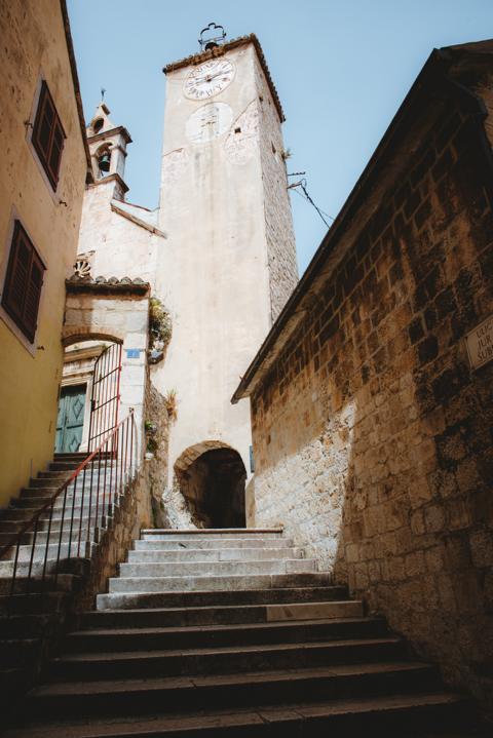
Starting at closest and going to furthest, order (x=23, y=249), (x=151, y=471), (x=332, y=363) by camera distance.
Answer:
(x=332, y=363) → (x=23, y=249) → (x=151, y=471)

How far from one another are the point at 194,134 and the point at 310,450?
11583mm

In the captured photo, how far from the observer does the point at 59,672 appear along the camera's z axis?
10.4 ft

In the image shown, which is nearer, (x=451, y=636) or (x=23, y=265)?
(x=451, y=636)

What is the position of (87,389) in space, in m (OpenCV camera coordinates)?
(-3.64, 0.47, 10.88)

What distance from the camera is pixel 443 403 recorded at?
10.5 feet

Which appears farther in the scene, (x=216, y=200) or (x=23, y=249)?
(x=216, y=200)

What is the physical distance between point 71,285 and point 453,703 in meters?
7.61

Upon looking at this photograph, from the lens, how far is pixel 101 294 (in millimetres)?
8234

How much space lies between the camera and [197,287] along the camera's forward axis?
1185 centimetres

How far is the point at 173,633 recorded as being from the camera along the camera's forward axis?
3.59 m

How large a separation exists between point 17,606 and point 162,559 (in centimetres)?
181

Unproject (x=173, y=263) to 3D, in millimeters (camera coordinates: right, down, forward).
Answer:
(-1910, -2751, 12336)

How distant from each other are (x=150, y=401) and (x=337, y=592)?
5785 mm

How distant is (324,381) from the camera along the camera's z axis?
17.6 ft

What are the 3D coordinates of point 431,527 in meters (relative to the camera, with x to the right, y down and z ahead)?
(1.27, 1.08, 3.24)

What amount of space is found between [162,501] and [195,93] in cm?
1214

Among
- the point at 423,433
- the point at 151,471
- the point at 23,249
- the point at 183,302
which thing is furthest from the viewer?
the point at 183,302

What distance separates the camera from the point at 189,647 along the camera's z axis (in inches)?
141

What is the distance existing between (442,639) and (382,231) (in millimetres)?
3188

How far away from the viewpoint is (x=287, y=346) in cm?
673

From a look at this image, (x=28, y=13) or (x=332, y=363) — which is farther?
(x=28, y=13)

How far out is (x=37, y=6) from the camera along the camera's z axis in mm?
6695
